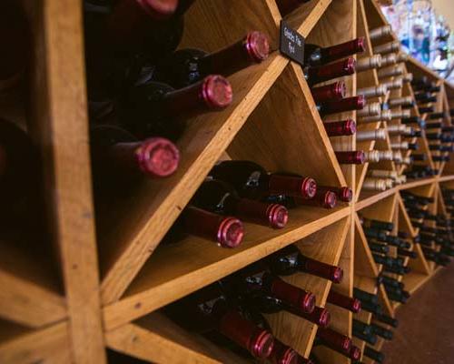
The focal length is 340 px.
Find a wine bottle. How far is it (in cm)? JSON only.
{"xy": [212, 62], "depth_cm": 36.3}
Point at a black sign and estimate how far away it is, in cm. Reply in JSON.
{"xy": [291, 44], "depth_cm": 40.9}
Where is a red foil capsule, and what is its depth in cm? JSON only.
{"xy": [198, 97], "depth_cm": 28.2}
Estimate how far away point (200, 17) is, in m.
0.472
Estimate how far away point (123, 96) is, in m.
0.413
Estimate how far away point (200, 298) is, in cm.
45.3
